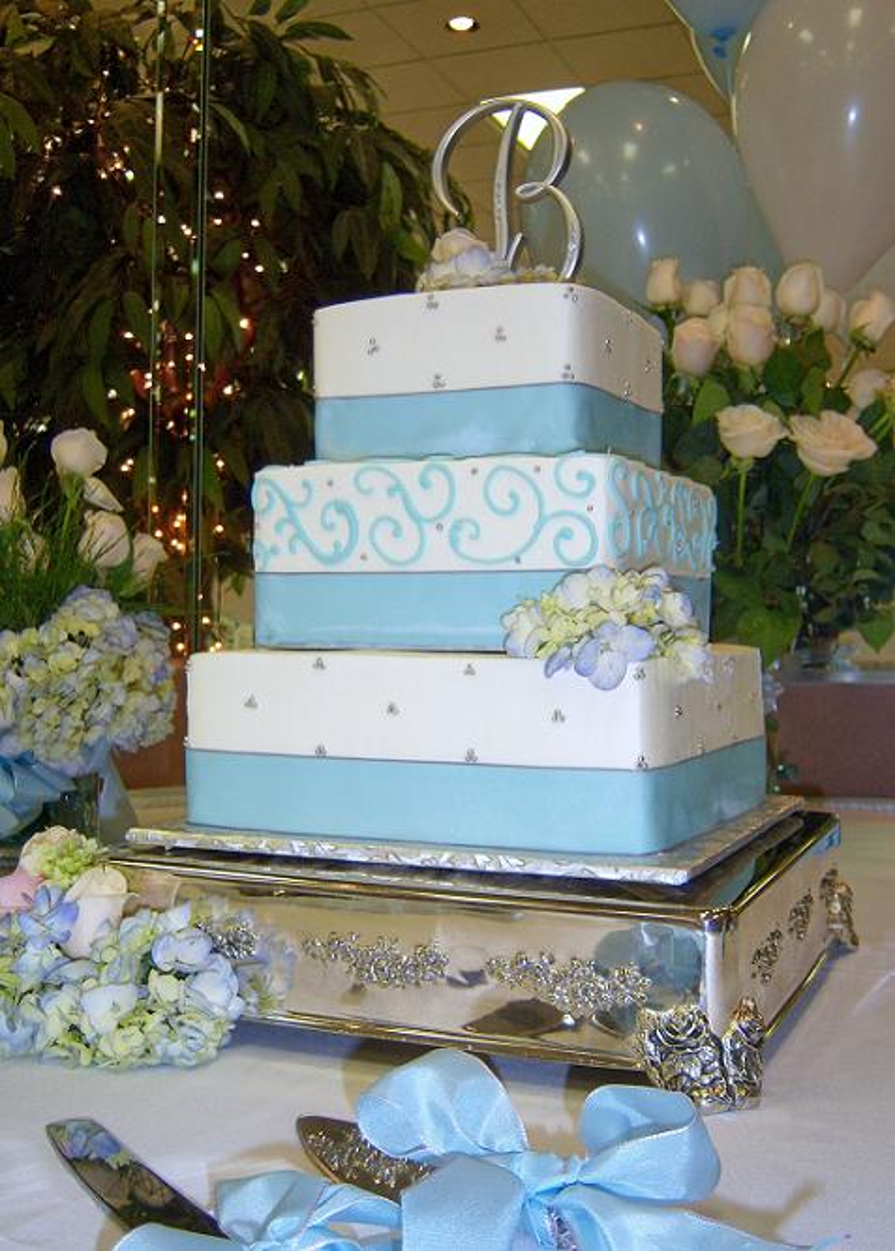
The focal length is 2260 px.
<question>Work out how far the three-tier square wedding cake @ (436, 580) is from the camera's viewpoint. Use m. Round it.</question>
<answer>1.40 m</answer>
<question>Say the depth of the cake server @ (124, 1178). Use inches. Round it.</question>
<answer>42 in</answer>
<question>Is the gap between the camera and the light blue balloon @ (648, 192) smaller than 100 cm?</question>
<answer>No</answer>
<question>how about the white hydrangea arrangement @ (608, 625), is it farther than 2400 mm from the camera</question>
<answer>No</answer>
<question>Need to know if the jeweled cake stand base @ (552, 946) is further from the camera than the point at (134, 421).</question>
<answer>No</answer>
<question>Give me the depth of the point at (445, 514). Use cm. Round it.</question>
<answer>140 cm</answer>
